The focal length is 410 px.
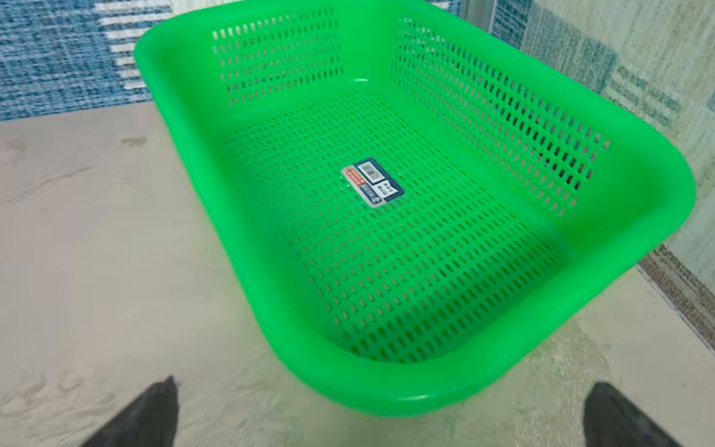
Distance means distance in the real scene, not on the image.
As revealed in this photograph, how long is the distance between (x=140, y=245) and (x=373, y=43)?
0.290 m

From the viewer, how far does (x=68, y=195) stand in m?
0.358

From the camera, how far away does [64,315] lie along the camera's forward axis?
0.938 ft

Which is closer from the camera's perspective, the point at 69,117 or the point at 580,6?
the point at 580,6

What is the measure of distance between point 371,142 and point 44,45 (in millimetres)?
346

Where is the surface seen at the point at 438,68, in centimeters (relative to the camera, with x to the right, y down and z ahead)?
(7.7, -13.9, 38.0)

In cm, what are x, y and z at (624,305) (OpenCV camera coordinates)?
(18.7, 5.2, 28.5)

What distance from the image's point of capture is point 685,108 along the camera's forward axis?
28.7 centimetres

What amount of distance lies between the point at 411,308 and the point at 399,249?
0.047 m

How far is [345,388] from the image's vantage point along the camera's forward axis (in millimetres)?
152

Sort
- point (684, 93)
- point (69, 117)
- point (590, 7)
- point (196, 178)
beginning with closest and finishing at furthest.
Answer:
1. point (196, 178)
2. point (684, 93)
3. point (590, 7)
4. point (69, 117)

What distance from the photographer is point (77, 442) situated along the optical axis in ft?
0.778

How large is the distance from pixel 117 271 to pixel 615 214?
0.348 meters

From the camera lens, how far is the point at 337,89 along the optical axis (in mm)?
454

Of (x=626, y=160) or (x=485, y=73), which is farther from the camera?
(x=485, y=73)

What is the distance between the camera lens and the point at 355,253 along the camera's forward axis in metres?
0.307

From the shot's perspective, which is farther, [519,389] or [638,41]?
[638,41]

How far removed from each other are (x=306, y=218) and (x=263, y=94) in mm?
161

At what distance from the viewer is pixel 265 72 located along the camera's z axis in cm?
41.1

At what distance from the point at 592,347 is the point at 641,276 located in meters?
0.077

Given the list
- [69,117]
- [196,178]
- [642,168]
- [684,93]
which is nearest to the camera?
[196,178]

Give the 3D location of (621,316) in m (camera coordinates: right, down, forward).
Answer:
(0.181, 0.059, 0.280)

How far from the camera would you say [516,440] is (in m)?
0.234
